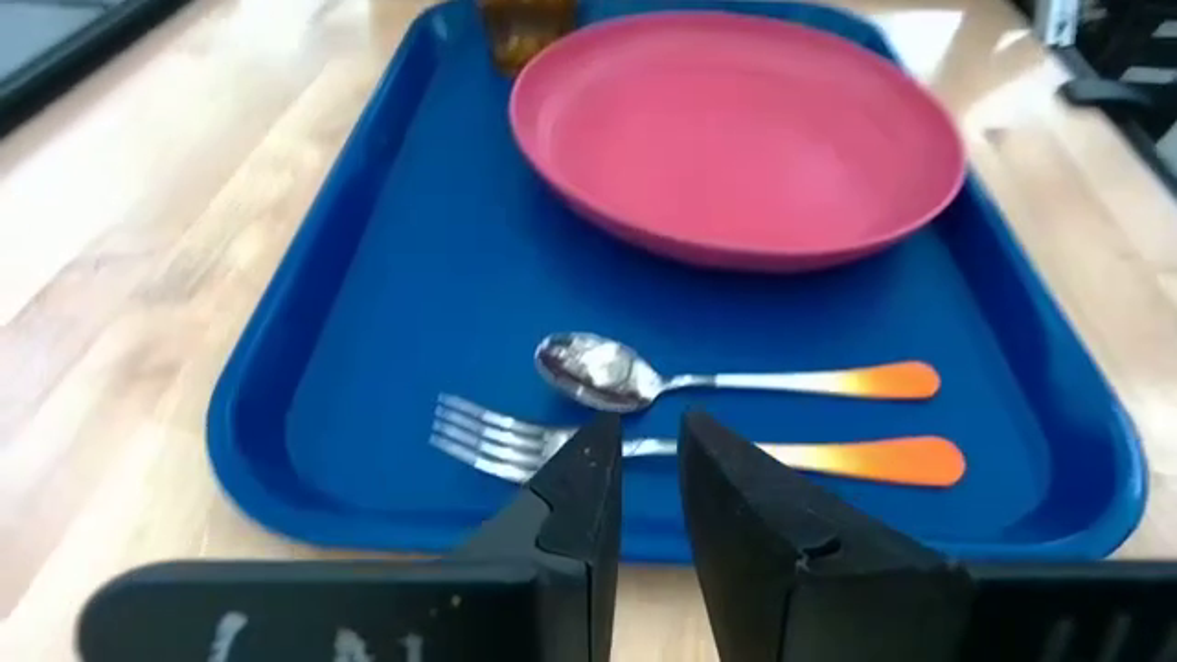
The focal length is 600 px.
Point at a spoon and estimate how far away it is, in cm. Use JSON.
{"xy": [585, 365], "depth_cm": 24.5}
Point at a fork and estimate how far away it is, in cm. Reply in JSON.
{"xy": [497, 442], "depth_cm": 23.8}
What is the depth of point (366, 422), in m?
0.244
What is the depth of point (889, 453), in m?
0.240
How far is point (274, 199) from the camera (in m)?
0.343
